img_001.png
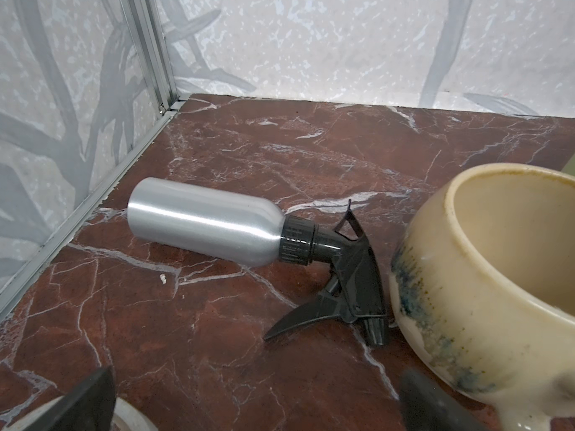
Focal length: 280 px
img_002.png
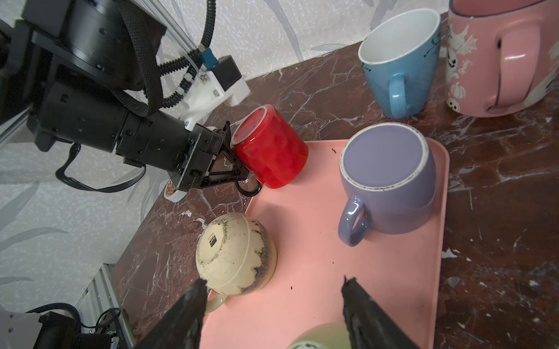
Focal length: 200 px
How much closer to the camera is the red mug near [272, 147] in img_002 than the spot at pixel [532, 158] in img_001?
5.5 centimeters
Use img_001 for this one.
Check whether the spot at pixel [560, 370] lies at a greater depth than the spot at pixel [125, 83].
No
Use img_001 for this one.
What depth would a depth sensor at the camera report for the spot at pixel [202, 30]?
Roughly 39.2 centimeters
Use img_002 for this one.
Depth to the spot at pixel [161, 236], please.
Roughly 50.7 centimeters
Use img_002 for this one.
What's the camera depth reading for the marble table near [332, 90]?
Roughly 41.2 centimeters
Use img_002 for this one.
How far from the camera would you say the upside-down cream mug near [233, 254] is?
Roughly 23.1 centimeters
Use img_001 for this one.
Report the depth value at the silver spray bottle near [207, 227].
Roughly 19.0 centimeters
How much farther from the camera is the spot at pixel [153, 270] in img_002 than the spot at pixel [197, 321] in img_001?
27.0 centimeters
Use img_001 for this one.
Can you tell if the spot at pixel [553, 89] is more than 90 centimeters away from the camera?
No
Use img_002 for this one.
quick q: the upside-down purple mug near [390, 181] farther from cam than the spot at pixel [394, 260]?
No
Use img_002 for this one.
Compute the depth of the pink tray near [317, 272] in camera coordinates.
Roughly 24.8 centimeters
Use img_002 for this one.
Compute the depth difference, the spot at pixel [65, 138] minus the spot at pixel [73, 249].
Roughly -40.7 centimeters
